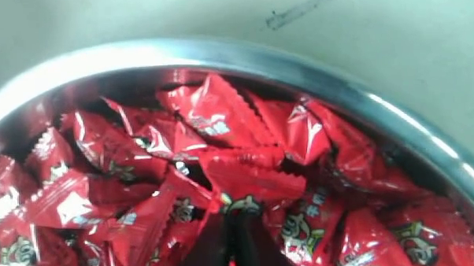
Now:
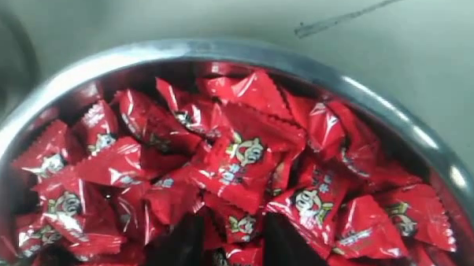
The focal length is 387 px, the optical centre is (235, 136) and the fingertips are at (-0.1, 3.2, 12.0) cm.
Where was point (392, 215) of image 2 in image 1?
[403, 238]
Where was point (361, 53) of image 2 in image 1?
[350, 39]
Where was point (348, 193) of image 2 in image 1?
[343, 215]
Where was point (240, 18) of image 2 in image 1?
[201, 14]
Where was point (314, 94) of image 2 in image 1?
[288, 95]
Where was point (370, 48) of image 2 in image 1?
[360, 32]
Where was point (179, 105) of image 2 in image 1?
[134, 128]
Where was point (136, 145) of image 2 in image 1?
[82, 178]
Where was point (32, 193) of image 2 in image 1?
out of view
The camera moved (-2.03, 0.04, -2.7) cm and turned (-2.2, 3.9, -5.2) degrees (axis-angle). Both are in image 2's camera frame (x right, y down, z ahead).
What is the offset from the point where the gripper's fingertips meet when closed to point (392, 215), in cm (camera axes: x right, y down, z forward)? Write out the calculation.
Match in image 1: (403, 238)
Lens distortion: small
Without the rotation = (403, 238) rotated by (2.2, -3.9, 5.2) degrees = (362, 233)
Parallax in x = 362 − 392 = -30 px
Pixels from centre = 362 − 235 = 127 px
Depth = (focal length × move right − pixels from centre × move ahead) ÷ parallax = (387 × (-2.03) − 127 × (-2.7)) ÷ (-30) = (-785.61 − (-342.9)) ÷ (-30) = -442.71 ÷ (-30) = 14.8 cm
Right of the camera = (x − centre x) × depth ÷ focal length = (392 − 235) × 14.8 ÷ 387 = 6.0 cm
Down from the camera = (y − centre y) × depth ÷ focal length = (215 − 136) × 14.8 ÷ 387 = 3.0 cm
Offset = (right, down, depth) − fingertips = (6.0, 3.0, 14.8) − (-0.1, 3.2, 12.0) = (6.1, -0.2, 2.8) cm
Is that point where the fingertips would close? no
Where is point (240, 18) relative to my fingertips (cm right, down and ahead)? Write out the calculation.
Match in image 1: (201, 14)
Lens distortion: small
Without the rotation = (201, 14) rotated by (2.2, -3.9, 5.2) degrees = (186, -7)
Parallax in x = 186 − 240 = -54 px
Pixels from centre = 186 − 235 = -49 px
Depth = (focal length × move right − pixels from centre × move ahead) ÷ parallax = (387 × (-2.03) − (-49) × (-2.7)) ÷ (-54) = (-785.61 − 132.3) ÷ (-54) = -917.91 ÷ (-54) = 17.0 cm
Right of the camera = (x − centre x) × depth ÷ focal length = (240 − 235) × 17.0 ÷ 387 = 0.2 cm
Down from the camera = (y − centre y) × depth ÷ focal length = (18 − 136) × 17.0 ÷ 387 = -5.2 cm
Offset = (right, down, depth) − fingertips = (0.2, -5.2, 17.0) − (-0.1, 3.2, 12.0) = (0.3, -8.4, 5.0) cm
Is that point where the fingertips would close? no
